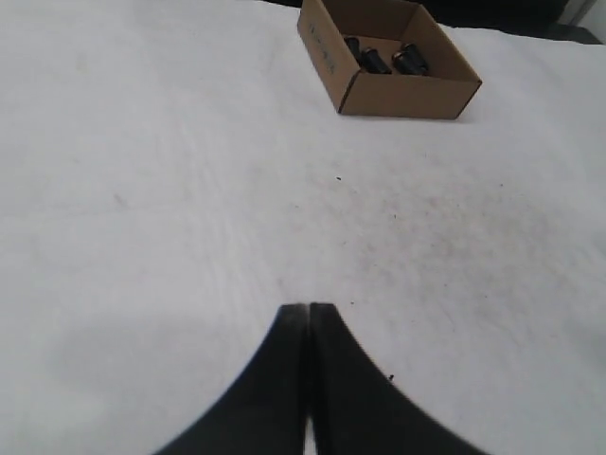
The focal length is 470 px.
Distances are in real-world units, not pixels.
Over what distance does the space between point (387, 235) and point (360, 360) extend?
28.3cm

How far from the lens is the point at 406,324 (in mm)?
317

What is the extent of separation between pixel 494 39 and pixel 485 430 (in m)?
0.570

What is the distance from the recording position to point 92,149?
0.331 m

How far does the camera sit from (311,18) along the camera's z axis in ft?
1.626

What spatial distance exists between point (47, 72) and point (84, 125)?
0.064m

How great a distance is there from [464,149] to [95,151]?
0.340 m

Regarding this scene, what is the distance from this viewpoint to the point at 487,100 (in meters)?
0.554

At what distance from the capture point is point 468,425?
284mm

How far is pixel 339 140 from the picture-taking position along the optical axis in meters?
0.423

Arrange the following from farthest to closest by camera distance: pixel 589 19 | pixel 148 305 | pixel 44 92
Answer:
pixel 589 19 → pixel 44 92 → pixel 148 305

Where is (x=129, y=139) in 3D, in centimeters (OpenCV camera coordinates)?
(-12.9, -5.0, 34.7)

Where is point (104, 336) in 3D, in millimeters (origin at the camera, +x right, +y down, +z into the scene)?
(-107, 70, 253)

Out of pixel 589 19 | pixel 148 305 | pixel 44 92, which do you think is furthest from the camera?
pixel 589 19

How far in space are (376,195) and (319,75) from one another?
0.162 m

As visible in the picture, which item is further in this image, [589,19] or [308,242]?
[589,19]

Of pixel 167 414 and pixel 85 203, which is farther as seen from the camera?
pixel 85 203

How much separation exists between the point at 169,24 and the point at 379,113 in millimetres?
223

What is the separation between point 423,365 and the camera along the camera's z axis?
301mm

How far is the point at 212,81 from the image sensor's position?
0.421 m

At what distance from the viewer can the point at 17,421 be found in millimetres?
217

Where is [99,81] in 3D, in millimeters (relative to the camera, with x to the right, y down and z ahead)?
(-163, -100, 376)

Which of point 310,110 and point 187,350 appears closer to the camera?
point 187,350
